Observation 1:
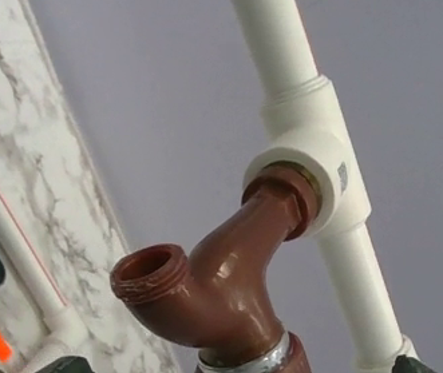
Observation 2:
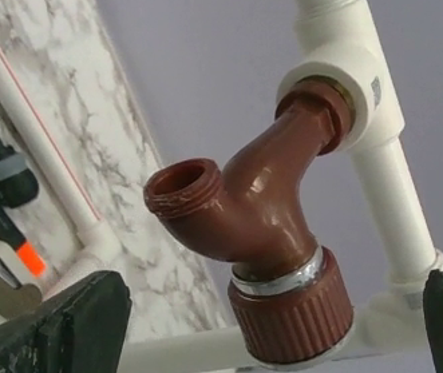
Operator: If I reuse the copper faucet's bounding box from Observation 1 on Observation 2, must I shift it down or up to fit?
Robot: up
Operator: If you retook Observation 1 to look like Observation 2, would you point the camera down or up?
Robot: down
